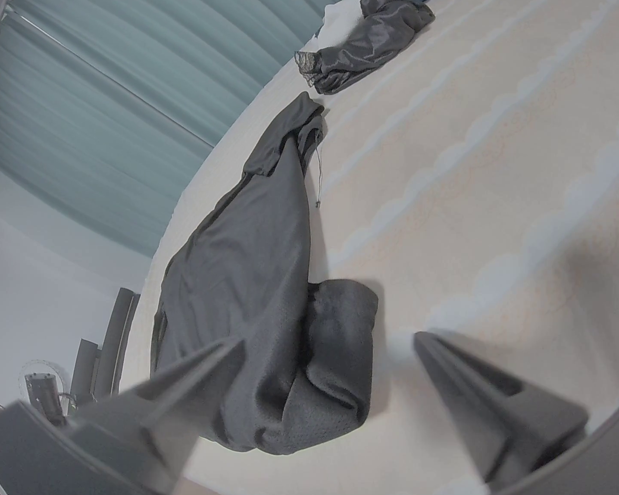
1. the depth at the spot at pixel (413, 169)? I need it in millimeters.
about 136 mm
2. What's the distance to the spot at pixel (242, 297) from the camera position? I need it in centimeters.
about 22.1 cm
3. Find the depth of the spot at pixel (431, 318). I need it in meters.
about 0.095 m
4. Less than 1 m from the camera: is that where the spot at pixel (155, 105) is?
no
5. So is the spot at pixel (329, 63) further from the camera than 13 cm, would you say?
yes
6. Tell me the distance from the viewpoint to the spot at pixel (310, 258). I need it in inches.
about 7.0 in
